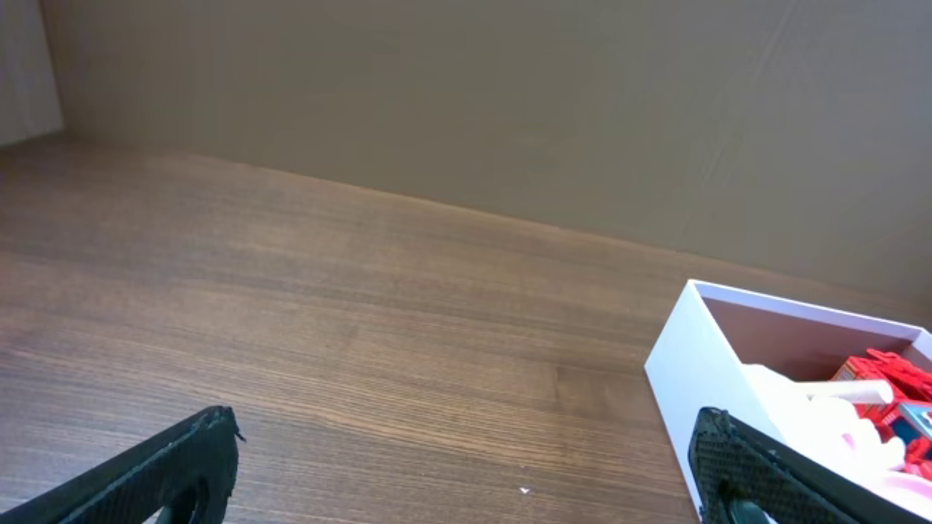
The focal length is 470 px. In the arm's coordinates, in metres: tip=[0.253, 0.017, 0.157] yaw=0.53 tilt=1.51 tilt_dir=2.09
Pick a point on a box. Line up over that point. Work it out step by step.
Box: at (807, 328)
Going straight down, the gripper lands: below the picture
Offset right in the picture ~ 0.292 m
Offset up in the picture ~ 0.232 m
Picture right, in the arm's axes = (cos(yaw), sin(yaw)) = (cos(0.53), sin(0.53)) = (0.863, 0.506)
Picture up, in the arm's axes = (-sin(yaw), cos(yaw)) = (-0.506, 0.863)
Move = offset right * picture right + offset up * picture up = 0.292 * (0.863, 0.506) + 0.232 * (-0.506, 0.863) = (0.135, 0.348) m
Goal = tip + move = (0.253, 0.017) + (0.135, 0.348) = (0.388, 0.365) m
Length of the move = sqrt(0.135**2 + 0.348**2) = 0.373 m
Lined up before moving (within 0.02 m)? 0.373 >= 0.02, so no
